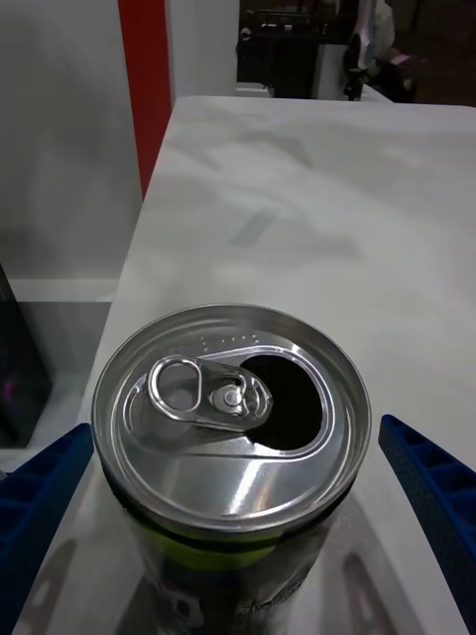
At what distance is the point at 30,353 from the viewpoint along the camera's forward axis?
1028 mm

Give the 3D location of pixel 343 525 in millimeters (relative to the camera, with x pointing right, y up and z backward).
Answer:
(44, -82, -154)

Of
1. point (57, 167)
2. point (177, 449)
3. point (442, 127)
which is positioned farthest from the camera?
point (57, 167)

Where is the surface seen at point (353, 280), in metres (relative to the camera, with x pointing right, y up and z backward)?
(0.088, 0.030, -0.288)

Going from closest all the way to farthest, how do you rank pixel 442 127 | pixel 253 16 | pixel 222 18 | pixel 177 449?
1. pixel 177 449
2. pixel 442 127
3. pixel 253 16
4. pixel 222 18

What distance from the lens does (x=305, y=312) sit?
25.6cm

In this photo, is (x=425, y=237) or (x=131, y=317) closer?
(x=131, y=317)

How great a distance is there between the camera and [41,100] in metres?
0.782

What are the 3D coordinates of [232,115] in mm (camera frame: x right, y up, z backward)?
(-2, 331, -626)

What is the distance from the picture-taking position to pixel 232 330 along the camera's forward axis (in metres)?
0.087

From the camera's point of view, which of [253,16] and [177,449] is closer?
[177,449]

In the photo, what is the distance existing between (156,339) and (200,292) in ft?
0.590

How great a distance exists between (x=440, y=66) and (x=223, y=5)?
2.827 m

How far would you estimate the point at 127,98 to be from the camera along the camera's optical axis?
804 millimetres

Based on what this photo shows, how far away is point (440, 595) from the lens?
138mm

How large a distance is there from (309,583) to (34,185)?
0.980 meters

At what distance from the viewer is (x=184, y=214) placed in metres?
0.345

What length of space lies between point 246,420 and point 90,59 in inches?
35.68

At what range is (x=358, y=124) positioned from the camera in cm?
62.0

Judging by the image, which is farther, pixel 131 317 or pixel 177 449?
pixel 131 317

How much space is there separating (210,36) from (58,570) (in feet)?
9.722

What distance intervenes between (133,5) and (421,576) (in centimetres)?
107.2

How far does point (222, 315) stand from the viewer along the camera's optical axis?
90mm
